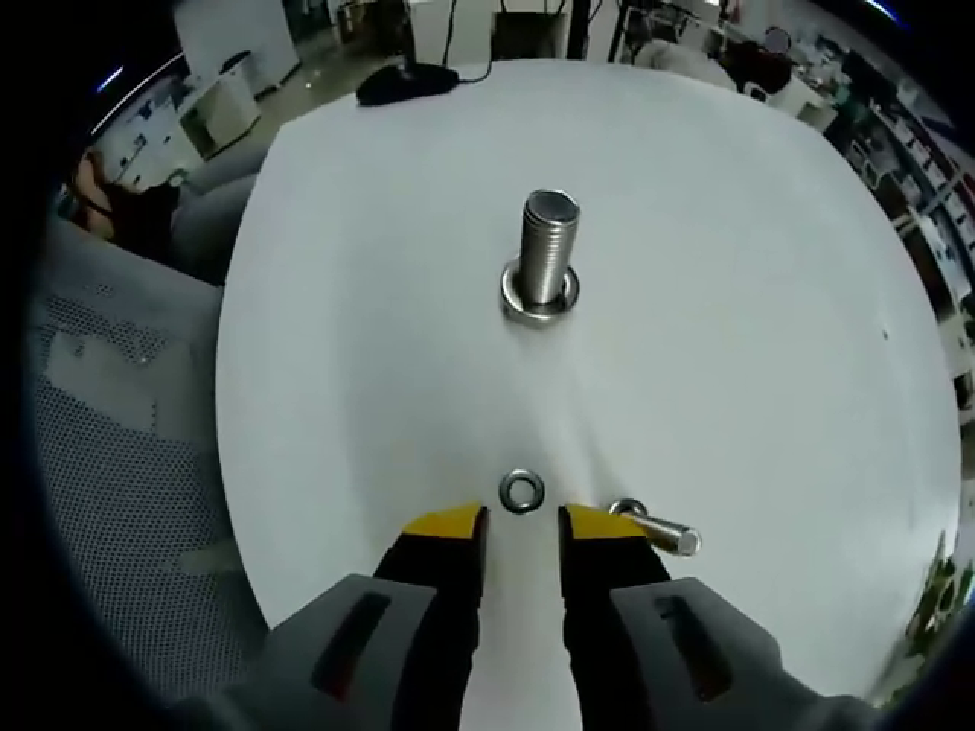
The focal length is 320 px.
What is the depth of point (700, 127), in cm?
23.7
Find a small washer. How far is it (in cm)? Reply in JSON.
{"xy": [521, 491], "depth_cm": 12.8}
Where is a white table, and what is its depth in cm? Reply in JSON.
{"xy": [762, 303], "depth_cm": 16.3}
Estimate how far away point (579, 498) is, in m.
0.13
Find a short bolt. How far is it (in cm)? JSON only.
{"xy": [658, 532], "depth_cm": 8.2}
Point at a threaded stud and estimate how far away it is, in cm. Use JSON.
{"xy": [546, 244], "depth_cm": 10.4}
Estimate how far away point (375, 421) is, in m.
0.14
